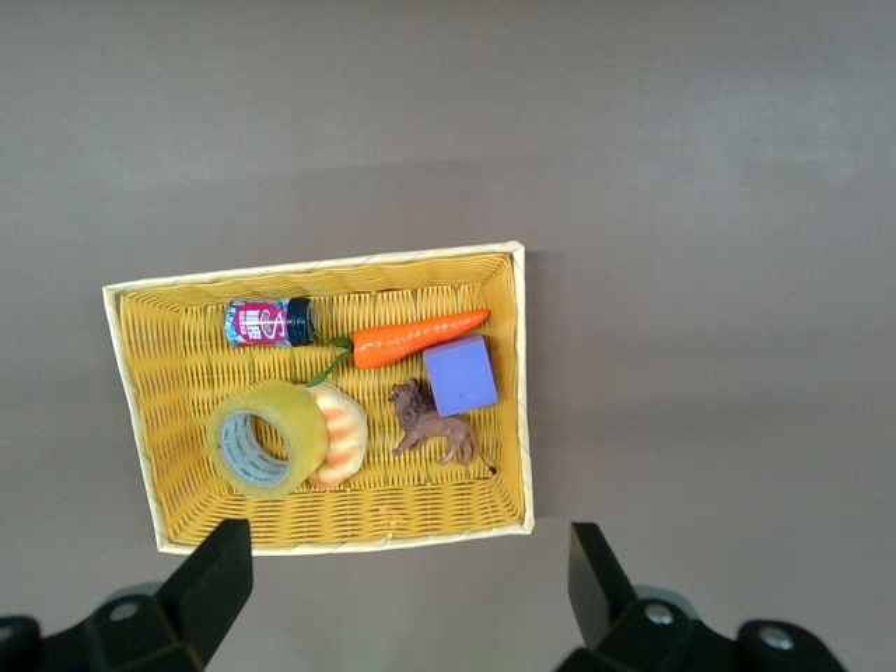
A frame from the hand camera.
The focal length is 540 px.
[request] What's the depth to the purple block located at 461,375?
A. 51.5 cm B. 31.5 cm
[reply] A
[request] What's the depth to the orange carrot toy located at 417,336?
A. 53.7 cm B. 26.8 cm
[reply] A
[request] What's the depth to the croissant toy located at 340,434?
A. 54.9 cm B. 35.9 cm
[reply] A
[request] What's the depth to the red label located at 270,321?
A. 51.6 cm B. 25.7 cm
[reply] A
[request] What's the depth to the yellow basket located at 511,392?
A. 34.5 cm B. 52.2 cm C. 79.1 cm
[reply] B
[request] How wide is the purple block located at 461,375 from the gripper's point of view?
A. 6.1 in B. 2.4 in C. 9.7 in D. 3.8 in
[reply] B
